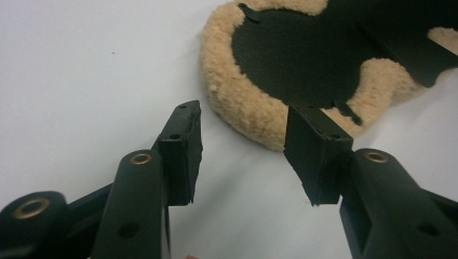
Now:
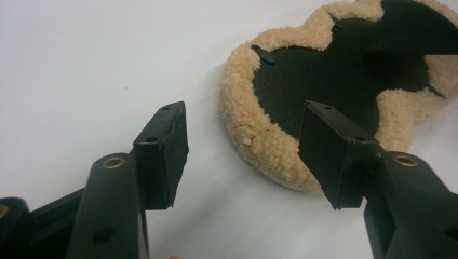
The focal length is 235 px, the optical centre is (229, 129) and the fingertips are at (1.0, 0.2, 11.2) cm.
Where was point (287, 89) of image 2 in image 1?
[270, 47]
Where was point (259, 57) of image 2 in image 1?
[244, 15]
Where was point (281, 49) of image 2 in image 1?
[269, 10]
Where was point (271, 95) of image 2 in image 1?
[254, 53]
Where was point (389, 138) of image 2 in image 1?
[361, 102]
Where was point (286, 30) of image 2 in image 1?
out of view
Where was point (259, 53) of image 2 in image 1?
[245, 11]
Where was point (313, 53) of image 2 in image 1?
[303, 17]
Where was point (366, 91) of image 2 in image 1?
[351, 57]
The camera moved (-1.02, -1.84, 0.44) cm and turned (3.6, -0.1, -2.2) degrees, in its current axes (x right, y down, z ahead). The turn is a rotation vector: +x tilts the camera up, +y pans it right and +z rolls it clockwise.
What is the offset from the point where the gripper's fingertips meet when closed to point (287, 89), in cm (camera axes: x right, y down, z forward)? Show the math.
Same point in image 1: (270, 47)
Lens distortion: small
Corrected for the turn = (270, 47) rotated by (-3.6, 0.1, 2.2) degrees = (272, 65)
Parallax in y = 65 - 89 = -24 px
Pixels from centre = 65 - 129 = -64 px
Depth = (focal length · move down - pixels from centre · move ahead) / parallax = (235 · (-1.84) - (-64) · 0.44) / (-24) = (-432.4 - (-28.16)) / (-24) = -404.24 / (-24) = 16.8 cm
Right of the camera = (x - centre x) · depth / focal length = (287 - 229) · 16.8 / 235 = 4.1 cm
Down from the camera = (y - centre y) · depth / focal length = (89 - 129) · 16.8 / 235 = -2.9 cm
From the fingertips = (right, down, depth) - fingertips = (4.1, -2.9, 16.8) - (1.0, 0.2, 11.2) = (3.1, -3.1, 5.6) cm
Between the fingers? no
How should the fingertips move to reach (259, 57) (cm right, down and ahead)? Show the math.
Same point in image 1: (244, 15)
Lens distortion: small
Corrected for the turn = (244, 15) rotated by (-3.6, 0.1, 2.2) degrees = (248, 33)
Parallax in y = 33 - 57 = -24 px
Pixels from centre = 33 - 129 = -96 px
Depth = (focal length · move down - pixels from centre · move ahead) / parallax = (235 · (-1.84) - (-96) · 0.44) / (-24) = (-432.4 - (-42.24)) / (-24) = -390.16 / (-24) = 16.3 cm
Right of the camera = (x - centre x) · depth / focal length = (259 - 229) · 16.3 / 235 = 2.1 cm
Down from the camera = (y - centre y) · depth / focal length = (57 - 129) · 16.3 / 235 = -5.0 cm
From the fingertips = (right, down, depth) - fingertips = (2.1, -5.0, 16.3) - (1.0, 0.2, 11.2) = (1.1, -5.2, 5.1) cm
Between the fingers? no
